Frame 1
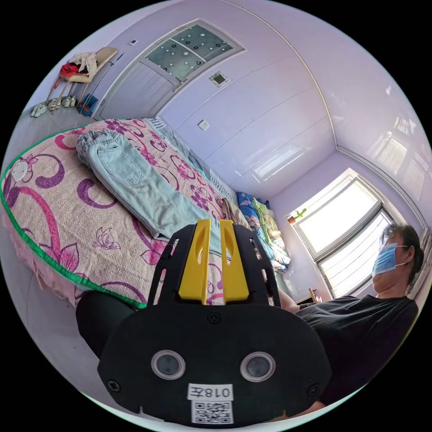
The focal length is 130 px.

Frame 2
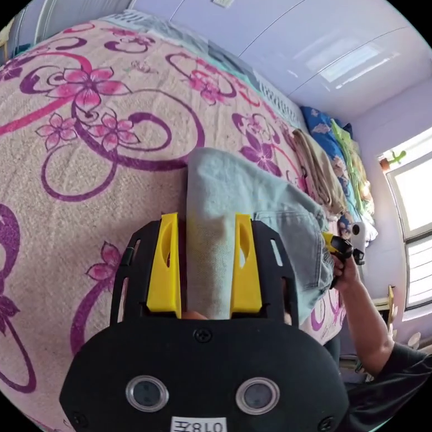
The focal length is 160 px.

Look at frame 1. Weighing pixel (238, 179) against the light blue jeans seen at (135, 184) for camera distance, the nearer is the light blue jeans seen at (135, 184).
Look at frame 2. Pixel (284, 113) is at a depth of 0.82 m.
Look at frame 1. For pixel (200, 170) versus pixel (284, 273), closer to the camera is pixel (200, 170).
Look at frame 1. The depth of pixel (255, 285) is 0.07 m.
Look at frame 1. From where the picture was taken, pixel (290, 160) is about 1.78 m away.
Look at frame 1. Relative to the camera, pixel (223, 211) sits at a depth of 1.08 m.
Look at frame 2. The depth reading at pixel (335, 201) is 0.49 m.
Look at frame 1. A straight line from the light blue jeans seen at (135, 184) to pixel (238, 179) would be 1.76 m long.
